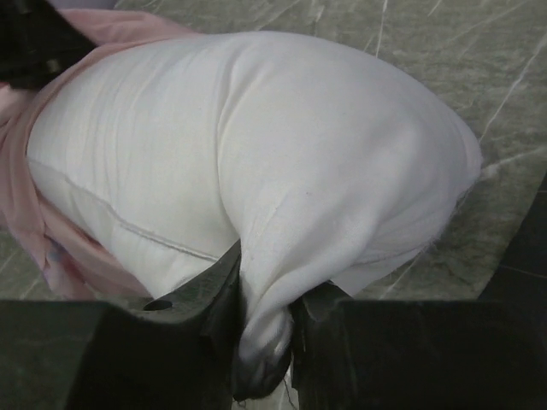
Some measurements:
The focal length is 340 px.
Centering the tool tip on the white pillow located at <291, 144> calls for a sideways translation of 1 cm to the right.
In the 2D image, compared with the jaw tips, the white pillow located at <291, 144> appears higher.
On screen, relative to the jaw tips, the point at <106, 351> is lower.
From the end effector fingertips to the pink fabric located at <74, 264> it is 26 cm.
